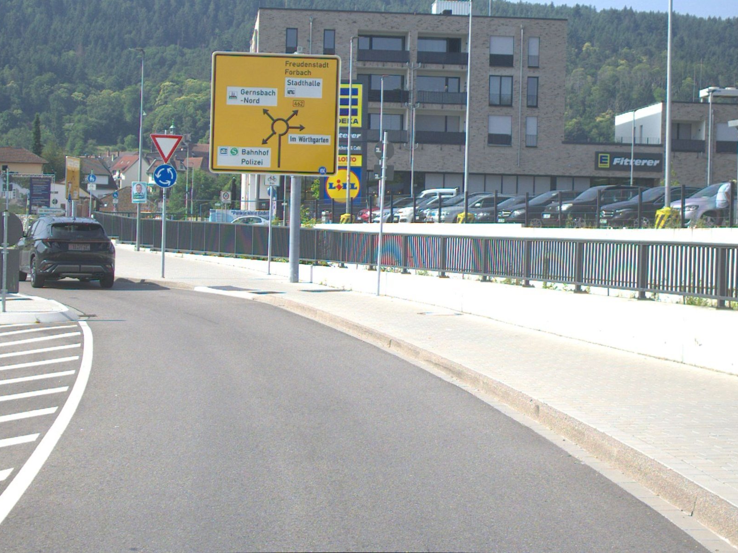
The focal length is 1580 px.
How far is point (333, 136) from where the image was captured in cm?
3835

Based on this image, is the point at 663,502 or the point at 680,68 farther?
the point at 680,68

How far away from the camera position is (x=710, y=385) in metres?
15.5

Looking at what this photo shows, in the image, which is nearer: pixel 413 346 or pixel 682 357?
pixel 682 357

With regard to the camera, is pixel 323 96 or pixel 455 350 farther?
pixel 323 96

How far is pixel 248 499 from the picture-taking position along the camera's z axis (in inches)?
369

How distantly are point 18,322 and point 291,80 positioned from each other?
14.7 meters

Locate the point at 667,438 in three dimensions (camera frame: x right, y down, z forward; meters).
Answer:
(2.16, 1.16, 11.44)

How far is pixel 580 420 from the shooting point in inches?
494

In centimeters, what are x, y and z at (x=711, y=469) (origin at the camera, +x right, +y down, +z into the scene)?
(215, 121, 999)

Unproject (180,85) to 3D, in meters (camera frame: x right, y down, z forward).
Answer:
(-4.56, -4.60, 38.08)

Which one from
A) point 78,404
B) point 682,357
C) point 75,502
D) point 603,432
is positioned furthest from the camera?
point 682,357

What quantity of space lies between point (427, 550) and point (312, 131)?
3091 centimetres

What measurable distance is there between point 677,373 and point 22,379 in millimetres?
6926

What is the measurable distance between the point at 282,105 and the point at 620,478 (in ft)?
93.8

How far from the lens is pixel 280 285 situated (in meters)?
36.1

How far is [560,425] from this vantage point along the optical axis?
13032 mm

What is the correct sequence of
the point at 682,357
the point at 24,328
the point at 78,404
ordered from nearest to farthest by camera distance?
1. the point at 78,404
2. the point at 682,357
3. the point at 24,328

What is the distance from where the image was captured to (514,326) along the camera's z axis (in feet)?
78.5

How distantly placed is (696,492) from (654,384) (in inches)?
251

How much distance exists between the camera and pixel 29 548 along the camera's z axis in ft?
25.5

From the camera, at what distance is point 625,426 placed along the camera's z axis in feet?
39.8

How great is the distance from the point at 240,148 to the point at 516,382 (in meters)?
23.4
